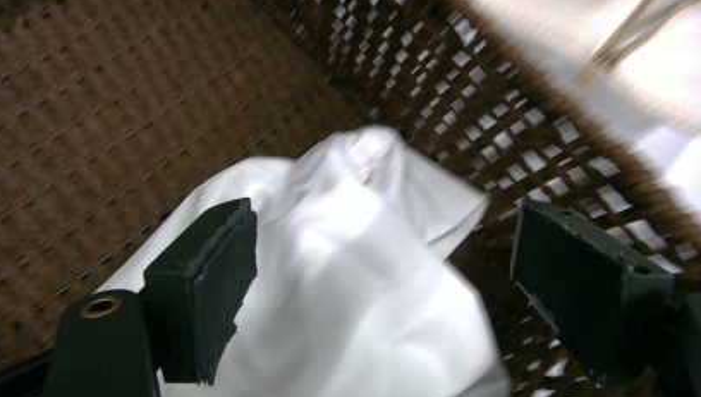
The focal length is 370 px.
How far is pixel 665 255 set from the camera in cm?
15.7

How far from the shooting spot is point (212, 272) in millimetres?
73

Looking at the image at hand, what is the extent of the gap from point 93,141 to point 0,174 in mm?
50

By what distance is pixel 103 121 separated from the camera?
9.01 inches

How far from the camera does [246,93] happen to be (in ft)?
0.814

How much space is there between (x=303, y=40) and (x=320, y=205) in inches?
4.96

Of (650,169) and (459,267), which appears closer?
(650,169)

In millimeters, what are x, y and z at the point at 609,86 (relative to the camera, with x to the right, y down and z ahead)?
(209, -90, 297)

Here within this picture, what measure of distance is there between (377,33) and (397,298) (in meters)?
0.150

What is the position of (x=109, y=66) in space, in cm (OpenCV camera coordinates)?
(-15.5, -8.5, 23.9)

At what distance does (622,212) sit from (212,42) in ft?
0.854

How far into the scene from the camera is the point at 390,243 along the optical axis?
207 millimetres

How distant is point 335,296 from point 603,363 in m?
0.139

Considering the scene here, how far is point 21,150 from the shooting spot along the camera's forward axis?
217 millimetres

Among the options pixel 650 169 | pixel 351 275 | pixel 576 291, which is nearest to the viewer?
pixel 576 291

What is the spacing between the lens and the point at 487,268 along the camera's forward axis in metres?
0.239

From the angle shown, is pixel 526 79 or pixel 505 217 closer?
pixel 526 79

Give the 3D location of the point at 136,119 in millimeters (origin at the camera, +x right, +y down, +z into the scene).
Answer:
(-133, -49, 232)

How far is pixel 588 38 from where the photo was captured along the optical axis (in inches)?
12.31

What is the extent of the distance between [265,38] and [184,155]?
0.101 meters

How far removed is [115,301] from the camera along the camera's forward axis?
0.211ft

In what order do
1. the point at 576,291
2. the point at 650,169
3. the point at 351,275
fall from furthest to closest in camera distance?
the point at 351,275 → the point at 650,169 → the point at 576,291

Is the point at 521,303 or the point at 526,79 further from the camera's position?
the point at 521,303
